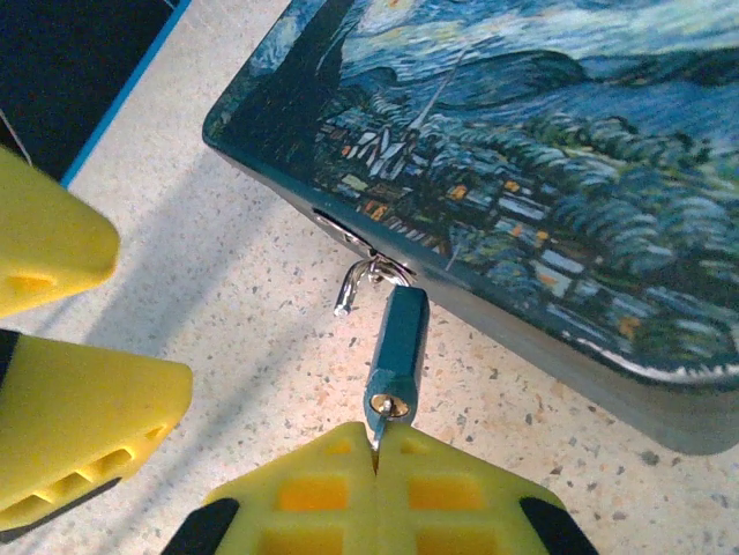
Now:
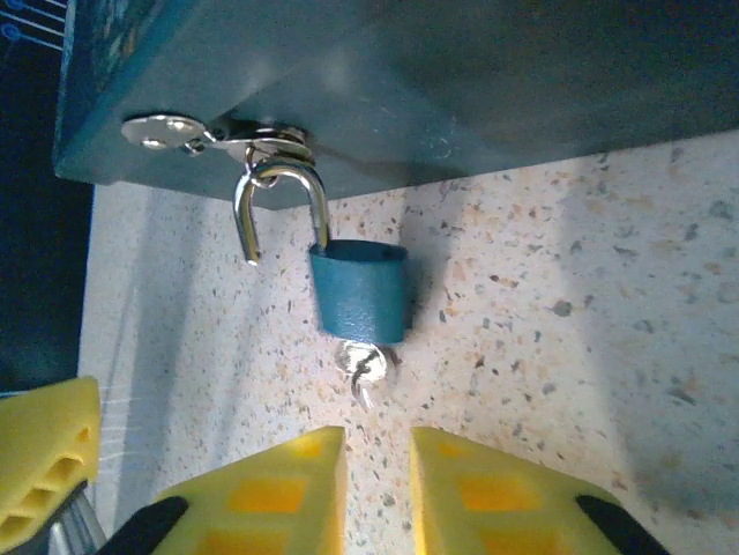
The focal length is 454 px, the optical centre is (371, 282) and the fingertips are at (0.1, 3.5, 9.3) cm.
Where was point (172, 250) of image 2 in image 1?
[209, 226]
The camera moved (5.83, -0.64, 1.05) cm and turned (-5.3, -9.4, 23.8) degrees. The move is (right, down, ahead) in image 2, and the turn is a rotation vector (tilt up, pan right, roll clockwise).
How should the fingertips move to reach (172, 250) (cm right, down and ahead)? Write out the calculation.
In image 1: (209, 226)
Lens distortion: small
Without the rotation = (209, 226) rotated by (5.3, 9.4, -23.8) degrees = (269, 241)
Disparity in x = 269 − 172 = 97 px
Pixels from centre = 269 − 371 = -102 px
Depth = (focal length × move right − pixels from centre × move ahead) ÷ disparity = (454 × 5.83 − (-102) × 1.05) ÷ 97 = (2646.82 − (-107.1)) ÷ 97 = 2753.92 ÷ 97 = 28.4 cm
Right of the camera = (x − centre x) × depth ÷ focal length = (172 − 371) × 28.4 ÷ 454 = -12.4 cm
Down from the camera = (y − centre y) × depth ÷ focal length = (250 − 282) × 28.4 ÷ 454 = -2.0 cm
From the fingertips = (right, down, depth) − fingertips = (-12.4, -2.0, 28.4) − (0.1, 3.5, 9.3) = (-12.5, -5.5, 19.1) cm
Between the fingers? no
